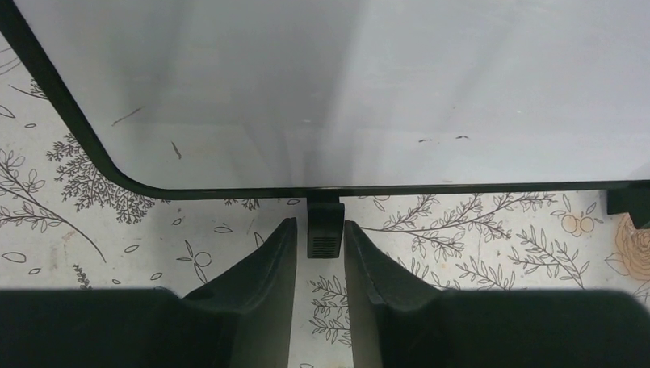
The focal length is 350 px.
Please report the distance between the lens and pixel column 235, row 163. 12 centimetres
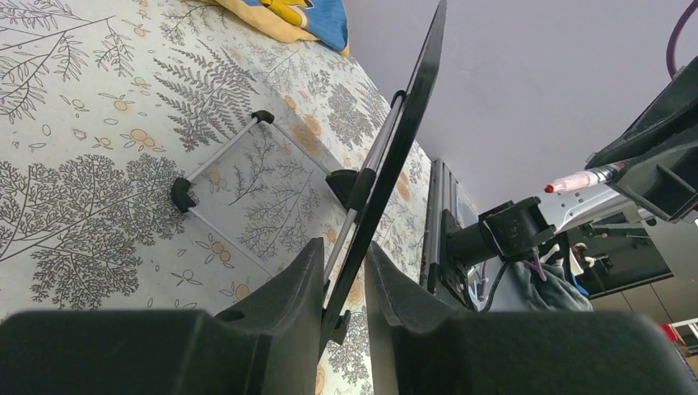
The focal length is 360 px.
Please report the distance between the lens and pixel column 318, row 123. 46 centimetres
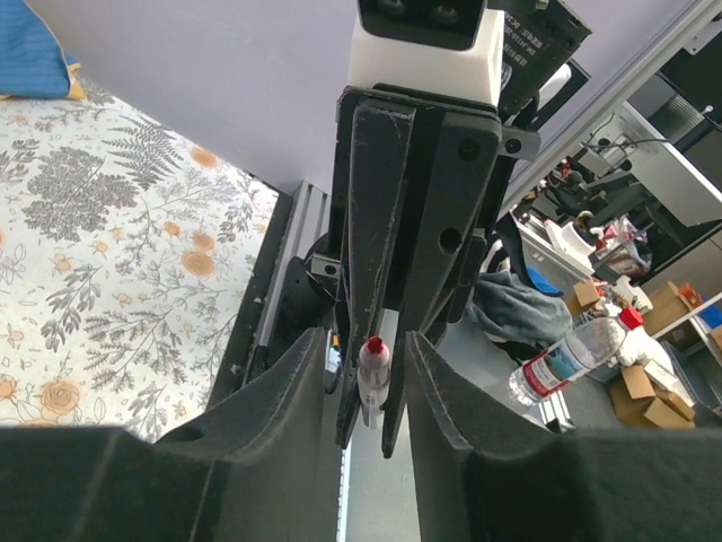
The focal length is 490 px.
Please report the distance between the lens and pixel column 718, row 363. 349 centimetres
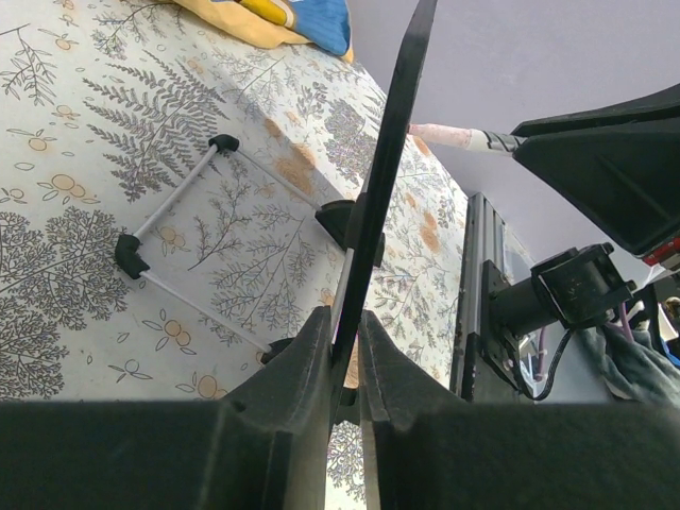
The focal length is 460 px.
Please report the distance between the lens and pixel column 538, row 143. 21 centimetres
